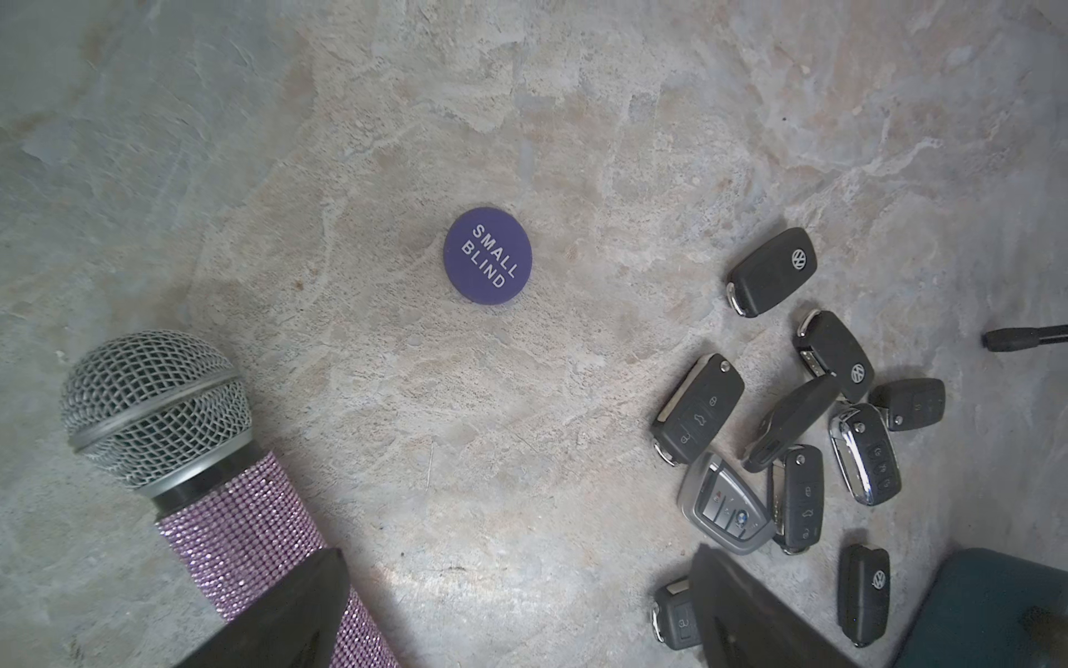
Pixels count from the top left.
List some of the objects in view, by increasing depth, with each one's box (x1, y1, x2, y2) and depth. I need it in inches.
- pink rhinestone microphone: [61, 331, 398, 668], 4.9 in
- purple round button: [443, 207, 532, 305], 7.6 in
- black car key: [651, 354, 745, 466], 8.5 in
- black car key: [678, 450, 775, 555], 8.8 in
- black car key: [743, 376, 840, 473], 8.9 in
- silver car key fob: [726, 228, 817, 318], 9.1 in
- black car key: [768, 444, 824, 556], 9.5 in
- black car key: [793, 310, 874, 402], 9.7 in
- black car key: [829, 404, 902, 506], 10.1 in
- black car key: [838, 544, 891, 647], 10.2 in
- black car key: [869, 378, 946, 432], 10.6 in

